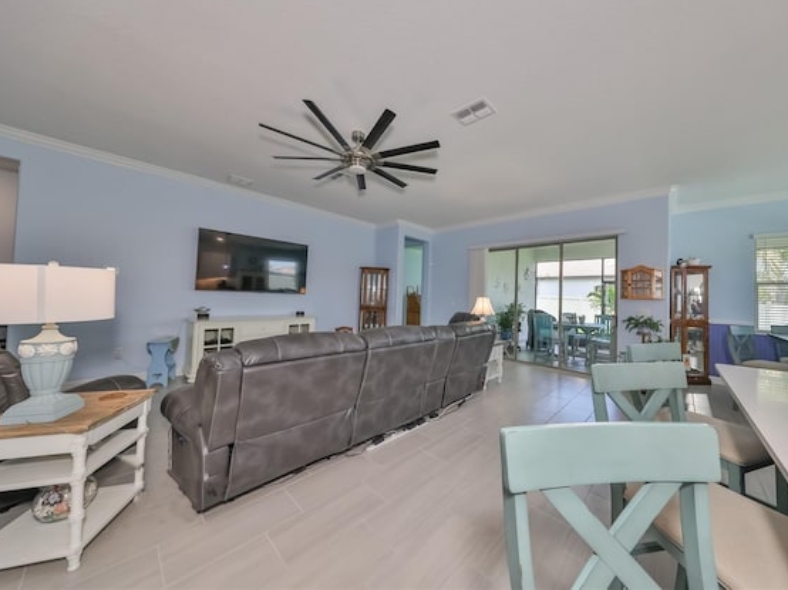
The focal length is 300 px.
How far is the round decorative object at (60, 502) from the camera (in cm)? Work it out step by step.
Endpoints: (31, 509), (97, 493)
Actual size ≈ 30.5 cm
Apparent size = √((97 - 31)² + (509 - 493)²) = 68 px
Depth = focal length × actual size / apparent size = 300 × 30.5 / 68 = 134.6 cm
